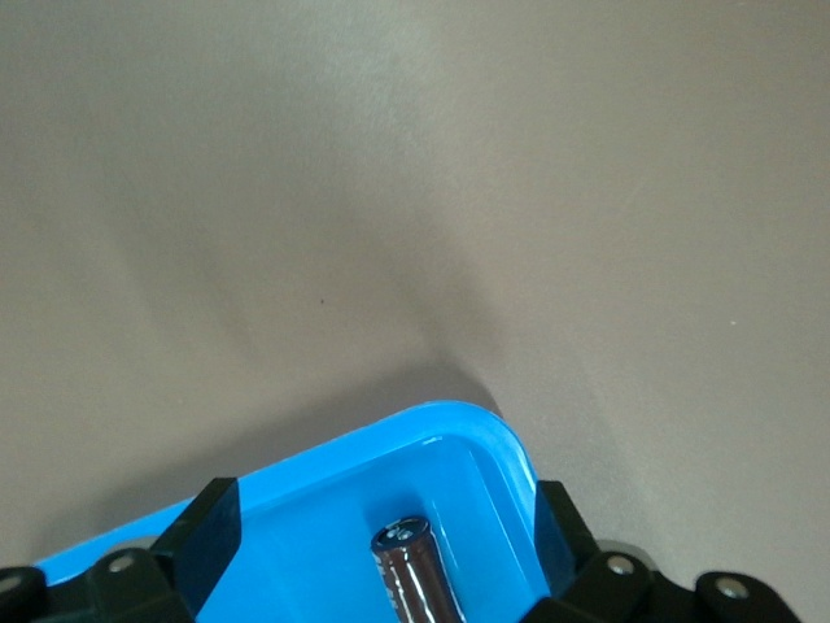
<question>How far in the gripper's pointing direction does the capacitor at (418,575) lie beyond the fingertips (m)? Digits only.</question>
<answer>0.051</answer>
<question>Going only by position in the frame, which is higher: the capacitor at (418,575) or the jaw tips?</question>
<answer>the jaw tips</answer>
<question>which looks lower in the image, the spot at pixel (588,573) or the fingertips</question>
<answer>the spot at pixel (588,573)</answer>
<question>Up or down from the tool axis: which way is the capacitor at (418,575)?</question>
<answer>down</answer>
